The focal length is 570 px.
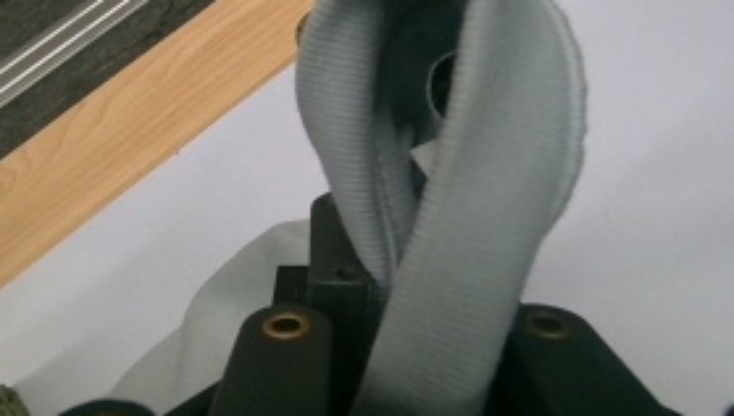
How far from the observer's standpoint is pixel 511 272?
70 millimetres

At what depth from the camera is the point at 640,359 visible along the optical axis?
0.351 meters

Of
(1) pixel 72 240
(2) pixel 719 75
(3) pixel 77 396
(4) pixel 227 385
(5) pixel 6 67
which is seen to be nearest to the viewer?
(4) pixel 227 385

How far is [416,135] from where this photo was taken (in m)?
0.092

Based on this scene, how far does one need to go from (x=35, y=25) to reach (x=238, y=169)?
3.322ft

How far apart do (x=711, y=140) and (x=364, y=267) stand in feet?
1.252

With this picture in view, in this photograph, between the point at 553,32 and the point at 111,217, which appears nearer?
the point at 553,32

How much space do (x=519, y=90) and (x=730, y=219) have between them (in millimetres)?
371

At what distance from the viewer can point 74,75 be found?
43.44 inches

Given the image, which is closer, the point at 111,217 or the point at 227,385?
the point at 227,385

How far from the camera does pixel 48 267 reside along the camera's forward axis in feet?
1.200

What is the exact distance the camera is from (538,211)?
0.233 feet

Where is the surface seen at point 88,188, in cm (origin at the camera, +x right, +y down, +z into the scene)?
(-20.6, -1.5, 40.5)

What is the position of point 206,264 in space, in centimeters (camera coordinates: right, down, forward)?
(-10.6, 3.7, 36.8)

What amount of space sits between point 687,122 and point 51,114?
109.0cm

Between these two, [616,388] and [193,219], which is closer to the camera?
[616,388]

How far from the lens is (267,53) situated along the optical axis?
1.438 ft

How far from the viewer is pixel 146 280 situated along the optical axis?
14.34 inches

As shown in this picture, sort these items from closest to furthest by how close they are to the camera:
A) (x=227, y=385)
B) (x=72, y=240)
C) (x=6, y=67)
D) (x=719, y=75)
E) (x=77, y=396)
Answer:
(x=227, y=385) → (x=77, y=396) → (x=72, y=240) → (x=719, y=75) → (x=6, y=67)

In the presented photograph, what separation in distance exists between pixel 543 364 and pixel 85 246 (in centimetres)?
36.7

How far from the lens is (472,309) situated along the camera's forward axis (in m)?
0.069

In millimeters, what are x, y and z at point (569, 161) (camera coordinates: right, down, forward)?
(25, -6, 74)

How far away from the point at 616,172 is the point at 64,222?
0.383m
